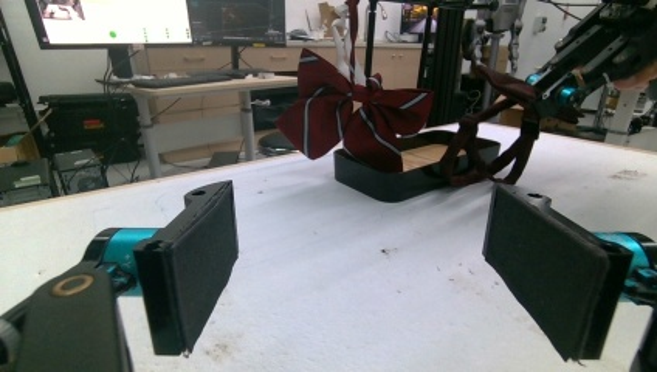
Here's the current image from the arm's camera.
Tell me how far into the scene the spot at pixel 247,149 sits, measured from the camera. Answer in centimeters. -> 202.4 centimeters
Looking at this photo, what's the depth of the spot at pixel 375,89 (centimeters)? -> 31.2 centimeters
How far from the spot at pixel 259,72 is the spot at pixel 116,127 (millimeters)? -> 1255 millimeters
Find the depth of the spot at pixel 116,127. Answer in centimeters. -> 233.9 centimeters
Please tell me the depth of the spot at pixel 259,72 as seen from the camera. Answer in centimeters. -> 179.5 centimeters
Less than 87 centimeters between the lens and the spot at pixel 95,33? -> no
